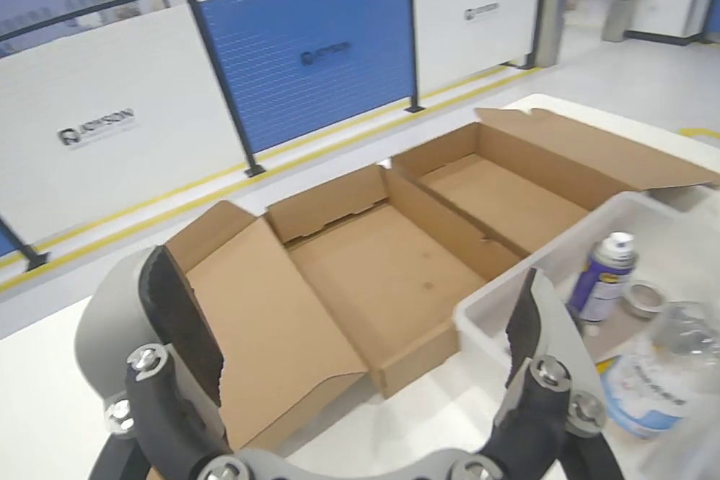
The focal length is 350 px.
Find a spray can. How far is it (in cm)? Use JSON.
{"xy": [612, 258], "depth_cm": 33.2}
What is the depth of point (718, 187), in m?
0.53
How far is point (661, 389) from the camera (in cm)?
24.4
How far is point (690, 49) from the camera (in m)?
3.08
